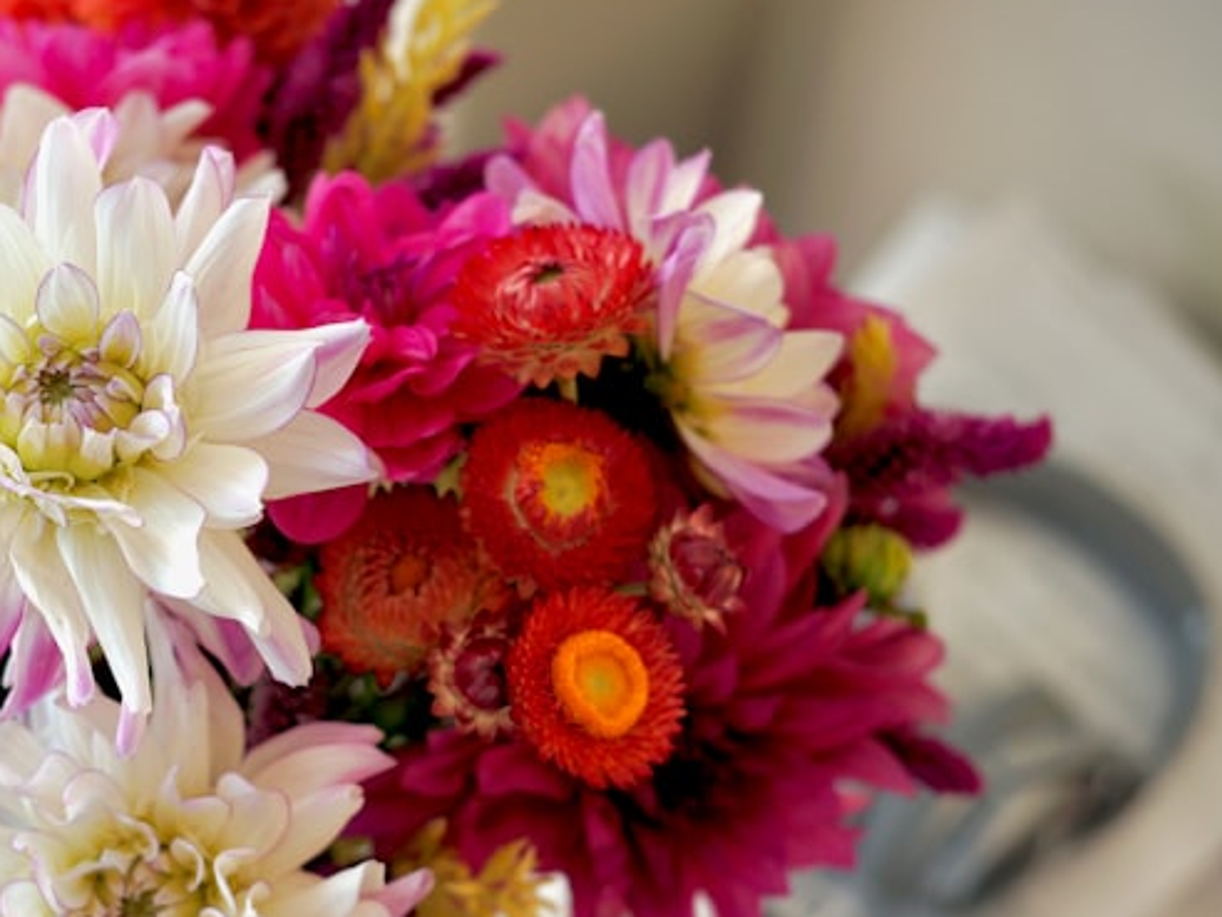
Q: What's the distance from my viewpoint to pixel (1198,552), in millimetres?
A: Its depth is about 954 millimetres.
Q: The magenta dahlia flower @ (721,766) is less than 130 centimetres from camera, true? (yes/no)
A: yes
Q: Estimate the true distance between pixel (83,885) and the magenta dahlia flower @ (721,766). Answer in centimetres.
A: About 15 centimetres, straight-line.
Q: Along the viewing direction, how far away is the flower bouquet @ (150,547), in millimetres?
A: Approximately 519 millimetres.
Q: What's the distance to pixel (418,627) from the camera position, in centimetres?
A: Depth: 56 centimetres.
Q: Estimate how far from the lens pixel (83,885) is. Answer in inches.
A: Its depth is about 21 inches.
